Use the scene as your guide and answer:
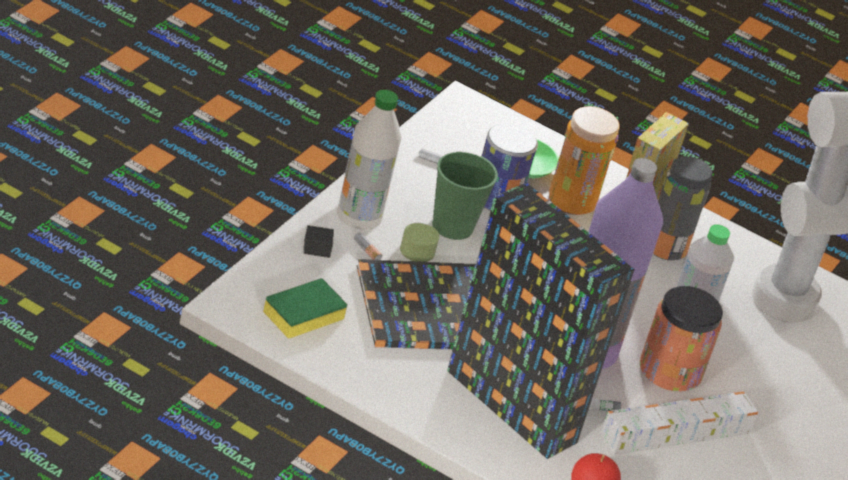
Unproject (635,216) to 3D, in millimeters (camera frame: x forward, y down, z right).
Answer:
(3021, -30, 268)

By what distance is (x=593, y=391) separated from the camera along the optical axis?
2.991 meters

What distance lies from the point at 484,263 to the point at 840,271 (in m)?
1.855

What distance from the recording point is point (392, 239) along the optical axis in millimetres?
3300

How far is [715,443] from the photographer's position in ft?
10.180

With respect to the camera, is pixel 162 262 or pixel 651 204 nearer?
pixel 651 204

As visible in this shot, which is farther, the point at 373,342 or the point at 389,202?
the point at 389,202

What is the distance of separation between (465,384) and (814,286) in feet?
1.877

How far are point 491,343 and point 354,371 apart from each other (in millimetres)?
186

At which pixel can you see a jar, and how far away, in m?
(682, 206), 3.319 m

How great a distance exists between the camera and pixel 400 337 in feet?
10.248

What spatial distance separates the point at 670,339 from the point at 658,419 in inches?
4.64

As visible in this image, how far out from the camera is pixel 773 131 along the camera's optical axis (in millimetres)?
5019

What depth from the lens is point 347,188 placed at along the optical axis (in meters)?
3.276

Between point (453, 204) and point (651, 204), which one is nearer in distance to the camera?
point (651, 204)

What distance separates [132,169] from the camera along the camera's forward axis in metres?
4.491

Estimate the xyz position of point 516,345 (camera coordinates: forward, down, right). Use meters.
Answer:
(2.987, 0.132, 0.116)

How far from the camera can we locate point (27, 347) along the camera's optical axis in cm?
405.8
